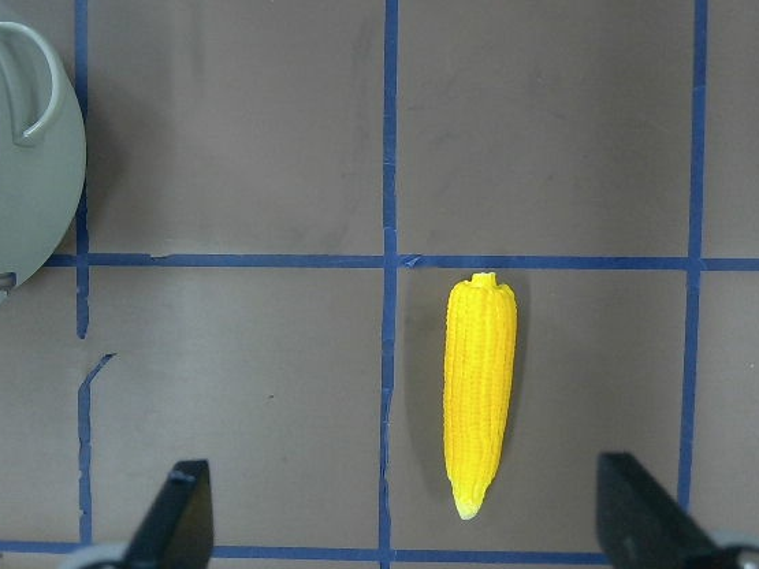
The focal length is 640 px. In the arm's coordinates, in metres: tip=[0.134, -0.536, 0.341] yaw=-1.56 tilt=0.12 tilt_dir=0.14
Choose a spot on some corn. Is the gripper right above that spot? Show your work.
Corn: pixel (482, 308)
Spot straight below the gripper: (379, 320)
Gap right in the picture ≈ 0.073 m
Gap up in the picture ≈ 0.013 m
Picture right, in the arm's axes = (cos(yaw), sin(yaw)) = (cos(-1.56), sin(-1.56)) = (0.011, -1.000)
Picture up, in the arm's axes = (-sin(yaw), cos(yaw)) = (1.000, 0.011)
Move = gap right × picture right + gap up × picture up = 0.073 × (0.011, -1.000) + 0.013 × (1.000, 0.011) = (0.014, -0.073) m
New position = tip + move = (0.134, -0.536) + (0.014, -0.073) = (0.148, -0.609) m
Distance to move = √(0.014² + (-0.073)²) = 0.074 m
Lined up (within 0.02 m)? 0.074 ≥ 0.02, so no
